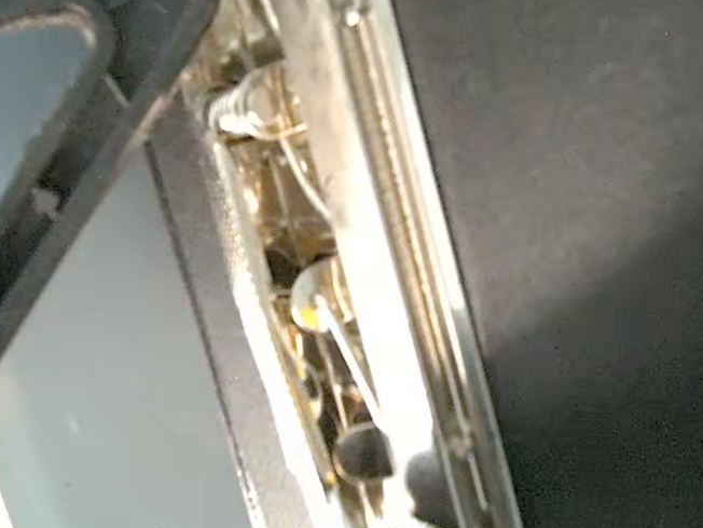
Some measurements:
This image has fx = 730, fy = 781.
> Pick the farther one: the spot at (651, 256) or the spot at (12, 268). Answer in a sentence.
That's the spot at (12, 268).
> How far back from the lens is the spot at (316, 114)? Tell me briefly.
Somewhere near 0.085m.
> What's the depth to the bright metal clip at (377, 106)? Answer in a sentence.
The depth is 0.081m.
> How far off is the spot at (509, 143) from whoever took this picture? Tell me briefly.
Somewhere near 0.070m.
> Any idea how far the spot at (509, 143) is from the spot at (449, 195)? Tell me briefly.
0.010m
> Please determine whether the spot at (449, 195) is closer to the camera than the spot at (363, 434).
yes
